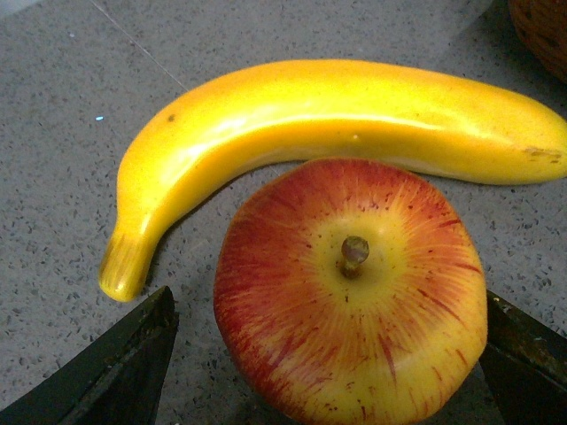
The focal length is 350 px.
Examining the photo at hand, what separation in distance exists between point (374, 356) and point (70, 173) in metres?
0.17

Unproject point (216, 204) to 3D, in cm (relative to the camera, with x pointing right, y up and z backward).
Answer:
(-3.0, 0.6, -15.9)

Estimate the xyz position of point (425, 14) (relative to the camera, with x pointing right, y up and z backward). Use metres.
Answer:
(0.086, 0.123, -0.212)

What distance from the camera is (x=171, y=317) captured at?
0.09 meters

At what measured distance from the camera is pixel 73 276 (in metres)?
0.15

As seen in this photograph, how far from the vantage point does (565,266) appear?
13.9 cm

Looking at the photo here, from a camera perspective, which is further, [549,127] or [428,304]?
[549,127]

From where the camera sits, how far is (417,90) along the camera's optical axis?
0.13 metres

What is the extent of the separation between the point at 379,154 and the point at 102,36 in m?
0.20

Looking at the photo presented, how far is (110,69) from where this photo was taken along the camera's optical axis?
0.679ft

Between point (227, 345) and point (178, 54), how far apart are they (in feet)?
0.61

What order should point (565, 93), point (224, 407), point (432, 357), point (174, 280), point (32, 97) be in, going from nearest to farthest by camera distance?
1. point (432, 357)
2. point (224, 407)
3. point (174, 280)
4. point (565, 93)
5. point (32, 97)

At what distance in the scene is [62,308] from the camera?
0.14 m

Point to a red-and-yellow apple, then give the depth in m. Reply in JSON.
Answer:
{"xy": [354, 302], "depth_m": 0.074}

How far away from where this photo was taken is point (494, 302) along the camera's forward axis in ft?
0.28

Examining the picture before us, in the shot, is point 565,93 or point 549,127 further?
point 565,93

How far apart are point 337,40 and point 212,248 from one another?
0.468ft

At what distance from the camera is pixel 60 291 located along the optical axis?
0.478 feet
